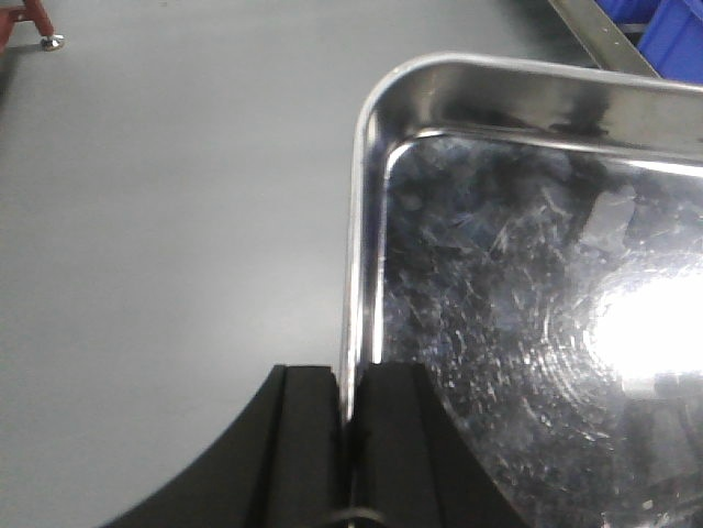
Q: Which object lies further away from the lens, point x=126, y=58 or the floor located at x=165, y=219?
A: point x=126, y=58
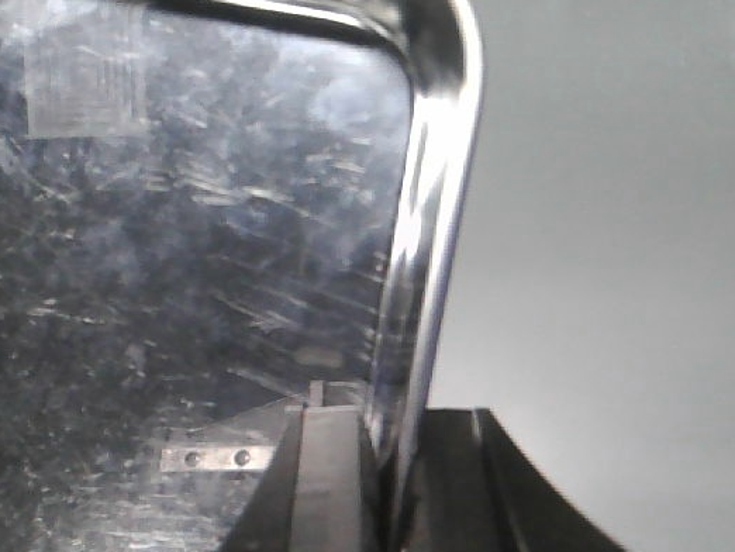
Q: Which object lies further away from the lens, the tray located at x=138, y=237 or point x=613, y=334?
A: point x=613, y=334
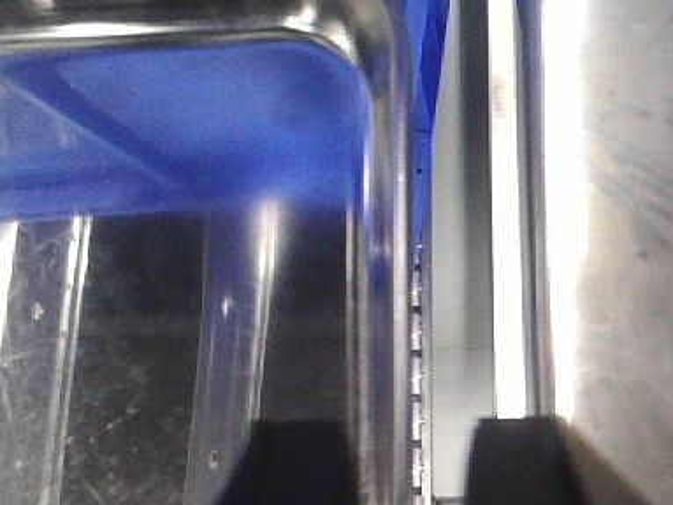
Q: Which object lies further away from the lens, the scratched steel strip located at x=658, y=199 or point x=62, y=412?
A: point x=62, y=412
